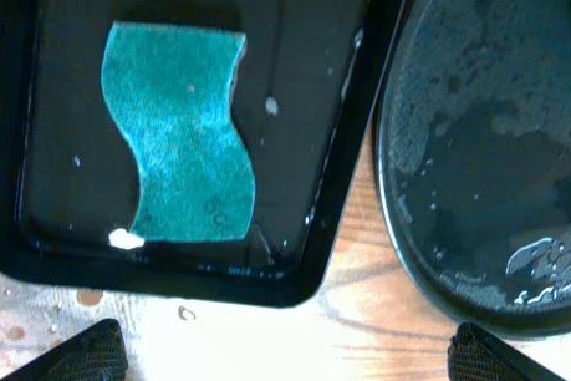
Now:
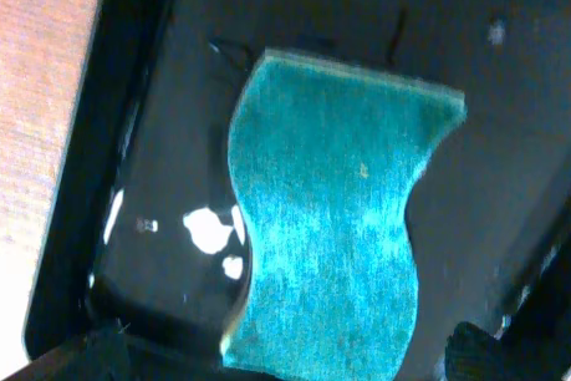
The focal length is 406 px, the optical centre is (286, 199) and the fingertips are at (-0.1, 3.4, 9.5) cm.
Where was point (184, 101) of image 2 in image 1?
[65, 64]
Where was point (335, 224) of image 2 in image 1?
[182, 125]
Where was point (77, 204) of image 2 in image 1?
[0, 152]
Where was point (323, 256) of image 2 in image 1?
[180, 148]
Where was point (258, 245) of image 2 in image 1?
[138, 152]
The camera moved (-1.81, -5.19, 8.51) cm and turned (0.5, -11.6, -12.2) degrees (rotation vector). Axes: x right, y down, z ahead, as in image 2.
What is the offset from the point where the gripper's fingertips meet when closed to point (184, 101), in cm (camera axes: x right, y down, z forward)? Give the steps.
Match in image 1: (65, 64)
Lens distortion: small
With the camera's turn undone = (65, 64) rotated by (-0.5, 11.6, 12.2) degrees = (192, 46)
Parallax in y = 46 − 101 = -55 px
Pixels from centre = 46 − 199 = -153 px
Depth = (focal length × move down − pixels from centre × move ahead) ÷ parallax = (406 × (-5.19) − (-153) × 8.51) ÷ (-55) = (-2107.14 − (-1302.03)) ÷ (-55) = -805.11 ÷ (-55) = 14.6 cm
Right of the camera = (x − centre x) × depth ÷ focal length = (184 − 286) × 14.6 ÷ 406 = -3.7 cm
Down from the camera = (y − centre y) × depth ÷ focal length = (101 − 199) × 14.6 ÷ 406 = -3.5 cm
Offset = (right, down, depth) − fingertips = (-3.7, -3.5, 14.6) − (-0.1, 3.4, 9.5) = (-3.6, -6.9, 5.1) cm
Between the fingers? no
